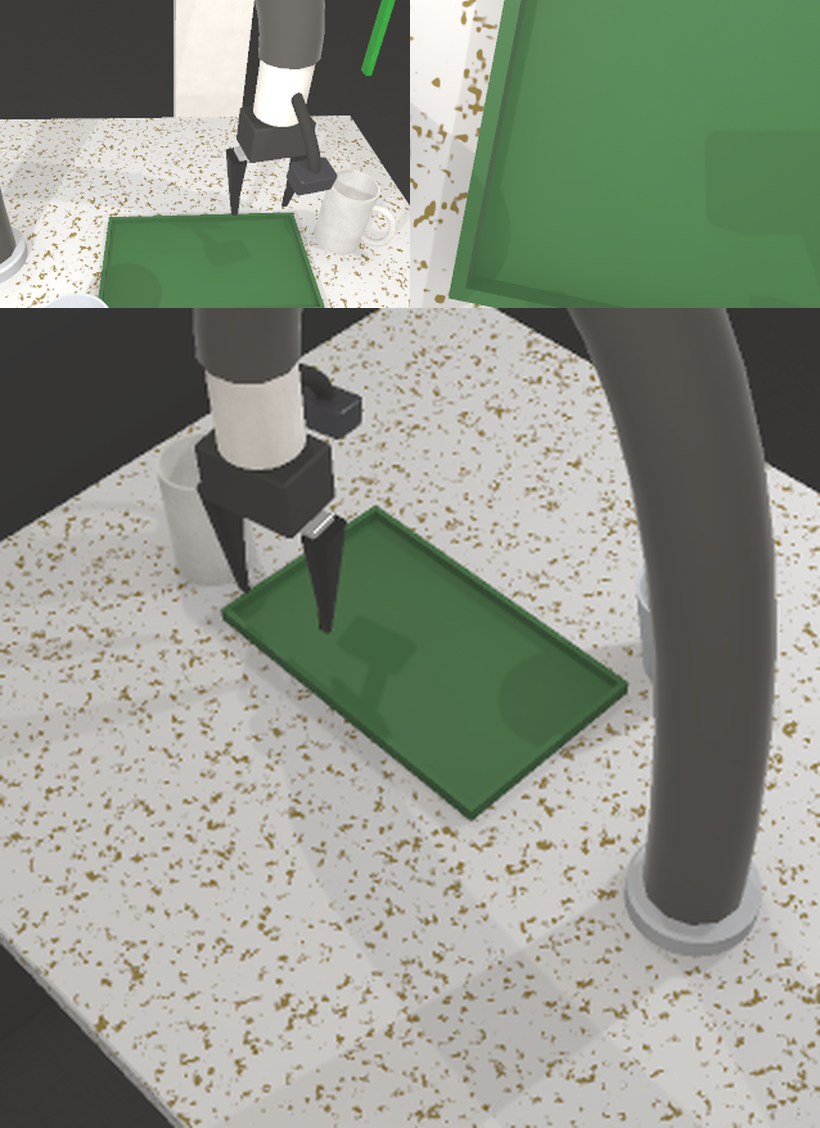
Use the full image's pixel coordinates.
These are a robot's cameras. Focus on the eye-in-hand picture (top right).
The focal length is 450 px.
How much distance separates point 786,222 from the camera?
0.166 metres

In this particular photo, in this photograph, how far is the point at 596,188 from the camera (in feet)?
0.526

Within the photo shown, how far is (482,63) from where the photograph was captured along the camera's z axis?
0.152 metres

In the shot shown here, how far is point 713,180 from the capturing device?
161 mm

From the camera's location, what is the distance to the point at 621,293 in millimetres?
170

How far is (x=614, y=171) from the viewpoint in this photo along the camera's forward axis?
0.159 meters
